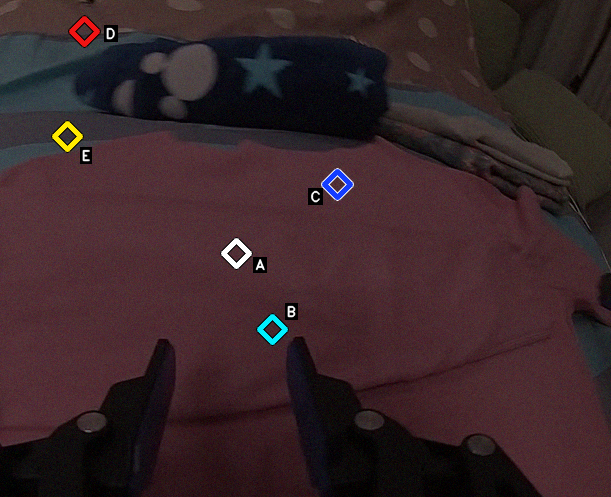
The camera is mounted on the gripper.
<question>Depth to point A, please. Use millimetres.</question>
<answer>202 mm</answer>
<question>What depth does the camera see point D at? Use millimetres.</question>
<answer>480 mm</answer>
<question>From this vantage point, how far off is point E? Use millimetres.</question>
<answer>265 mm</answer>
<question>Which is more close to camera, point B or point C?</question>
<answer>point B</answer>
